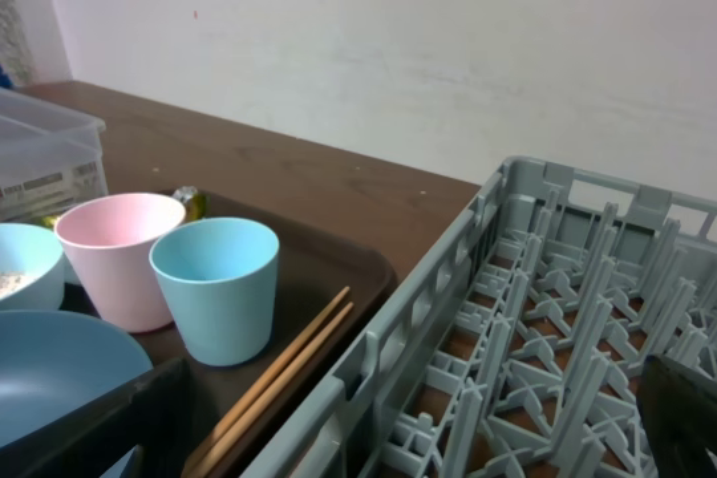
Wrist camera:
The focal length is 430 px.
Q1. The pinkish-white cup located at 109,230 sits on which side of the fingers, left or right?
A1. left

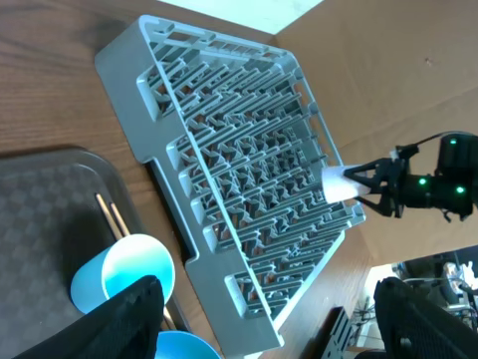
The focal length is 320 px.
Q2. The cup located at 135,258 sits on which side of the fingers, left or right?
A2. left

